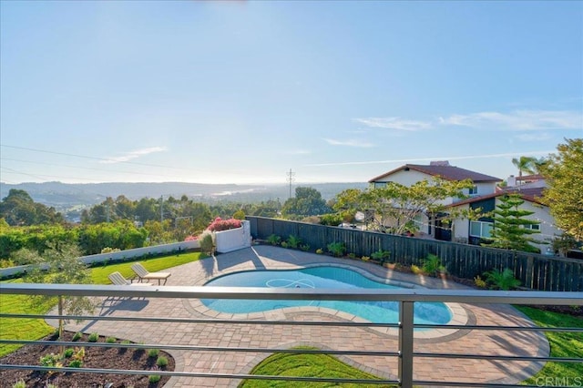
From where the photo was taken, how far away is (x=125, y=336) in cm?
609

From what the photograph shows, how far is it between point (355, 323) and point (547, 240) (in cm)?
1556

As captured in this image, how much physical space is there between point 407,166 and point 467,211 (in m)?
10.1

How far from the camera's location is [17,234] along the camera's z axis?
12570mm

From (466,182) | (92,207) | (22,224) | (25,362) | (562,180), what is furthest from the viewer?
(92,207)

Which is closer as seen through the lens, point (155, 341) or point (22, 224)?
point (155, 341)

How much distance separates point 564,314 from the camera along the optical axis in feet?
23.0

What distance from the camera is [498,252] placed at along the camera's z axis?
9086mm

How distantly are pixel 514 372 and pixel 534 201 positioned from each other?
11.6 meters

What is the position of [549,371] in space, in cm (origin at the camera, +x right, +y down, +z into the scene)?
(424, 291, 466)

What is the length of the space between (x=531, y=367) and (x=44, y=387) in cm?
781

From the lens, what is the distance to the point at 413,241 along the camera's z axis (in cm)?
1112

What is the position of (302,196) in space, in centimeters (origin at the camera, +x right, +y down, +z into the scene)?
(196, 39, 4881)

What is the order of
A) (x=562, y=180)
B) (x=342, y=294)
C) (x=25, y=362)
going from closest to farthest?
(x=342, y=294) → (x=25, y=362) → (x=562, y=180)

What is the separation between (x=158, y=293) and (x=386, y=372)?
459 cm

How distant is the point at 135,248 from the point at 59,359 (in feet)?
35.7

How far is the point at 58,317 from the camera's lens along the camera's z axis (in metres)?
1.89

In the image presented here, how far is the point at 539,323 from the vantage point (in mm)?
6633

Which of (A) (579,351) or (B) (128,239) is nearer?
(A) (579,351)

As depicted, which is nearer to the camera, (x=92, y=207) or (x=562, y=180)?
(x=562, y=180)

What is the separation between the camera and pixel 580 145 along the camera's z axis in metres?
8.53

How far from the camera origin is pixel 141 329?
254 inches

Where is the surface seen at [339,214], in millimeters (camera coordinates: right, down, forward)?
(2765, 1185, 16406)
